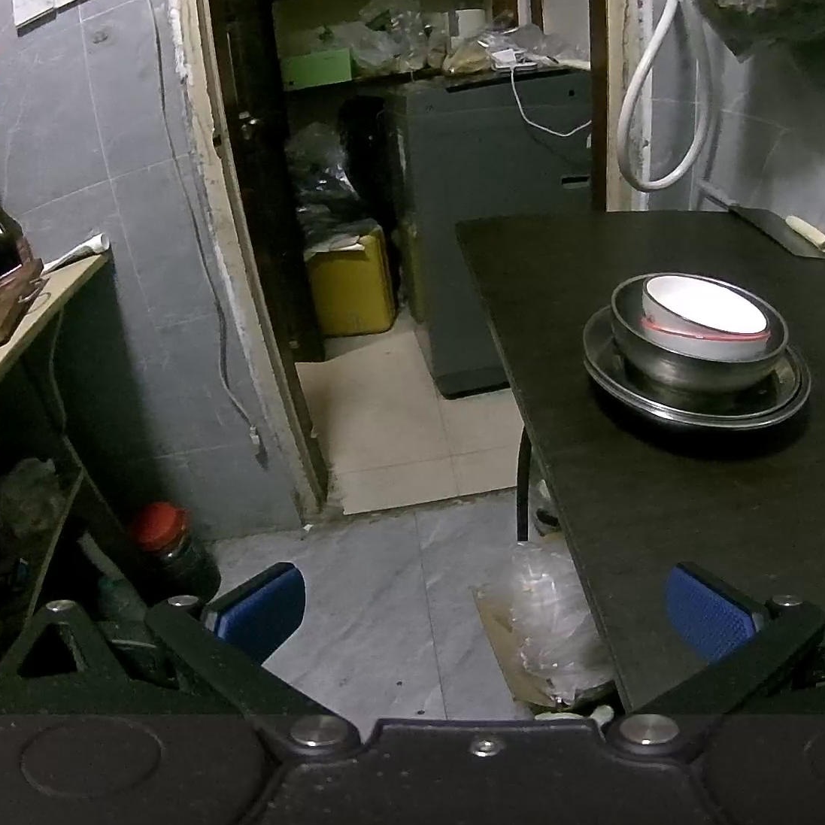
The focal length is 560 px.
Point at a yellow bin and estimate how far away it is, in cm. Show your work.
Pixel: (351, 282)
Endpoints: (312, 292), (389, 279)
Span in pixels = sqrt((389 - 312)^2 + (292 - 279)^2) = 78 px
Actual span ≈ 26.0 cm
Depth = focal length * actual span / span in pixels = 560 * 26.0 / 78 = 186.7 cm
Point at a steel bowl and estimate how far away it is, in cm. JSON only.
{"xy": [668, 367], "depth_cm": 32.6}
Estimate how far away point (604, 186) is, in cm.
98.9
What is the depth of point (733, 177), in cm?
78.8
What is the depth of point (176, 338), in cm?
91.8
